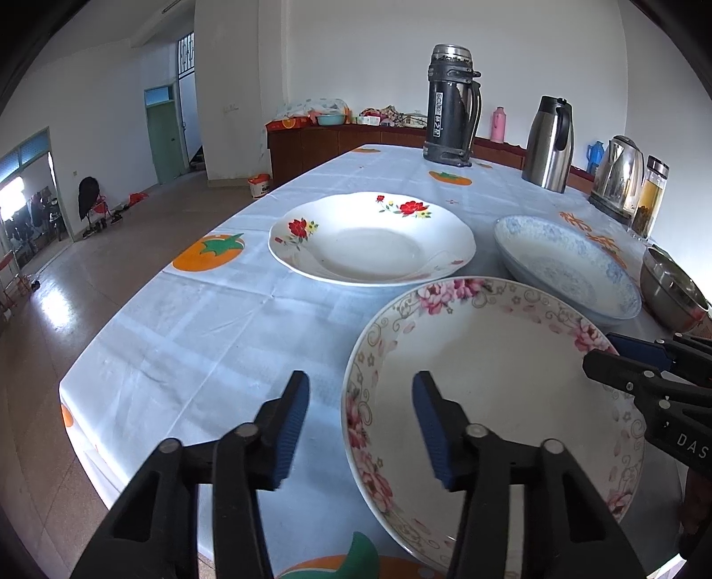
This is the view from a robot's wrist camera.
Can you tell me which is farther away, the blue-patterned plate near (560, 267) or point (406, 116)?
[a] point (406, 116) [b] the blue-patterned plate near (560, 267)
[a] point (406, 116)
depth of the red-flowered plate near (374, 240)
[a] 10.2 in [b] 1.4 in [c] 2.7 in [d] 5.2 in
[a] 10.2 in
am i right that the tall dark thermos near (452, 103) is further from camera than the pink-flowered plate near (503, 379)
[a] Yes [b] No
[a] Yes
Is point (427, 427) more in the foreground than point (475, 444)?
[a] Yes [b] No
[b] No
Camera distance of the steel jug near (549, 145)?
[a] 18.3 in [b] 8.2 in [c] 12.3 in
[a] 18.3 in
